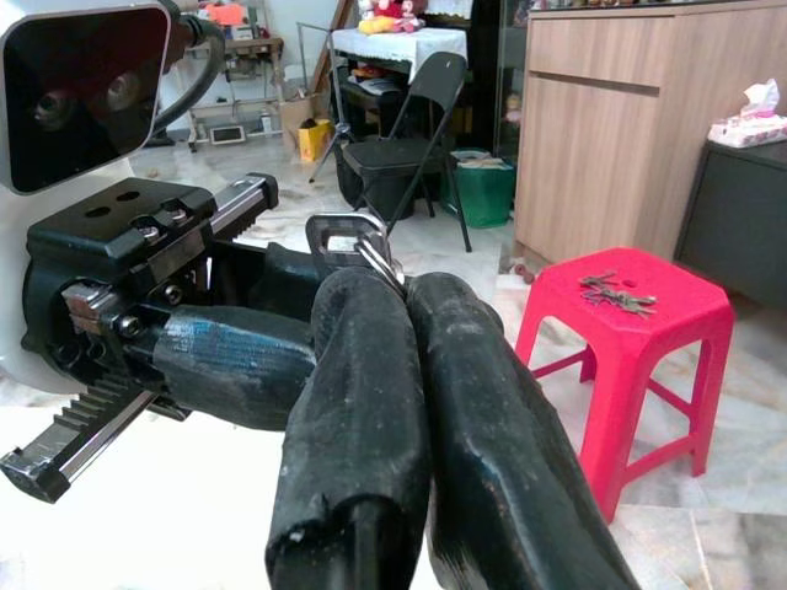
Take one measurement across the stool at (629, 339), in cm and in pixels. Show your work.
Real size ≈ 52.0 cm
Endpoints: (585, 256), (701, 473)
Size in the image = sqrt((701 - 585)^2 + (473 - 256)^2) = 246 px
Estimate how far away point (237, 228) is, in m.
0.167
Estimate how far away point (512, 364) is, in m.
0.066
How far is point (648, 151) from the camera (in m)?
1.230
